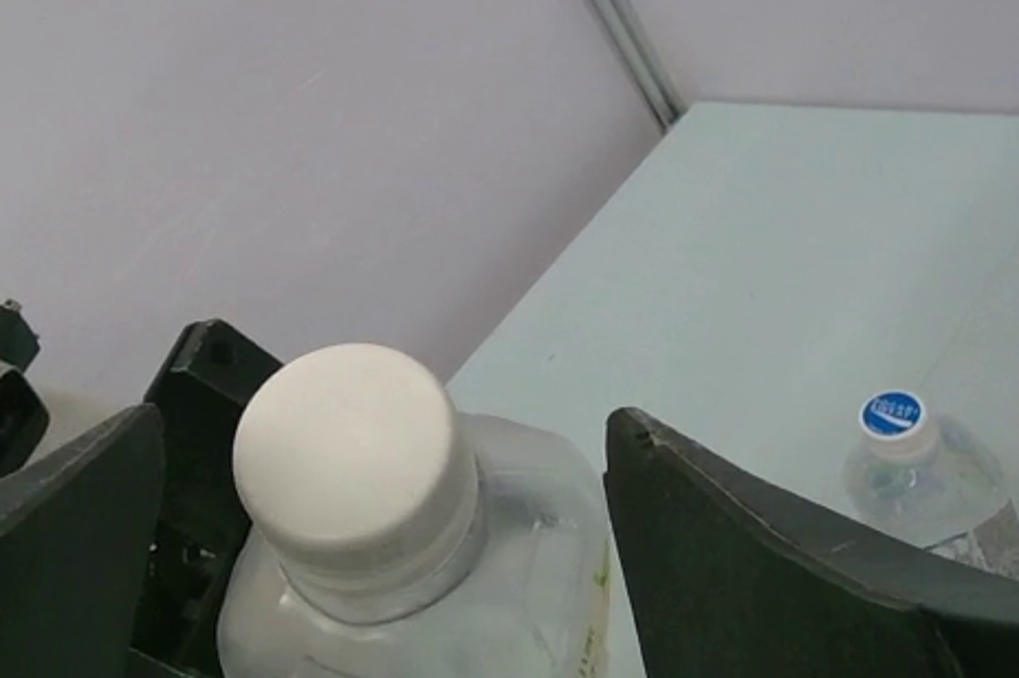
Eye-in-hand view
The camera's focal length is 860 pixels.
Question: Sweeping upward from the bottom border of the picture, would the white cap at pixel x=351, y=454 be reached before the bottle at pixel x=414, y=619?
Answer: No

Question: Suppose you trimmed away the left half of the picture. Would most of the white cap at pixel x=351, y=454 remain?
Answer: No

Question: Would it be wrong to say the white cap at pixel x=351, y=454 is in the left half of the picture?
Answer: No

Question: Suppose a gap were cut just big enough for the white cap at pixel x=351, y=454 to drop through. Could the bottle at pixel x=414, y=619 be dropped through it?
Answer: No

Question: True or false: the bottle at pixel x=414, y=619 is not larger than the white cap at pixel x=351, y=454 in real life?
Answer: False

